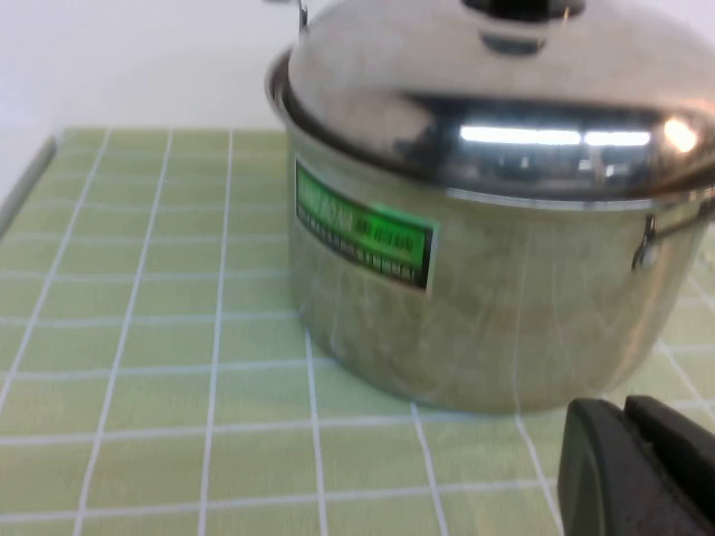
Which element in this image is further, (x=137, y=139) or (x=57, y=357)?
(x=137, y=139)

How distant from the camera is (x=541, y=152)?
0.257 meters

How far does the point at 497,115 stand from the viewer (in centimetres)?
26.4

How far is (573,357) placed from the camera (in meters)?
0.317

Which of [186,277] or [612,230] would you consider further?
[186,277]

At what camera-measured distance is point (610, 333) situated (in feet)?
1.025

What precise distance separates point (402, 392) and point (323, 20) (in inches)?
7.61

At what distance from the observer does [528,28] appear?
31.6 cm

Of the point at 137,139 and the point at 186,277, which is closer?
the point at 186,277

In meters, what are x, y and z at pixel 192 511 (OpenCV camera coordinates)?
(-0.069, 0.101, 0.290)

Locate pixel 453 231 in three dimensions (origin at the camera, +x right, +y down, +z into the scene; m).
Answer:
(0.040, -0.018, 0.270)

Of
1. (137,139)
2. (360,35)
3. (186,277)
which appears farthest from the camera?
(137,139)

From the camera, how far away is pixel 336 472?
1.012 ft

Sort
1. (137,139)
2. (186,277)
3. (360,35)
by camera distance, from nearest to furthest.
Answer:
1. (360,35)
2. (186,277)
3. (137,139)

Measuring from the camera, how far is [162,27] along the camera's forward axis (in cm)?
55.1

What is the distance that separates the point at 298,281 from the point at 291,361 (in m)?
0.044

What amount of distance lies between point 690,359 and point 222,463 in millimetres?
262

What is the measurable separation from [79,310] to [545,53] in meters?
0.287

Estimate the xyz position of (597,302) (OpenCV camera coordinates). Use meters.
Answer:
(0.105, 0.011, 0.294)

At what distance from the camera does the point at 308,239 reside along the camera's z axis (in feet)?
1.100

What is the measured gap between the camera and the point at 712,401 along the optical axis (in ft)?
1.164

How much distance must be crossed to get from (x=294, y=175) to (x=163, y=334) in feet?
0.407

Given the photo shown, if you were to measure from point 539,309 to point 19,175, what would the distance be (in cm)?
42.1
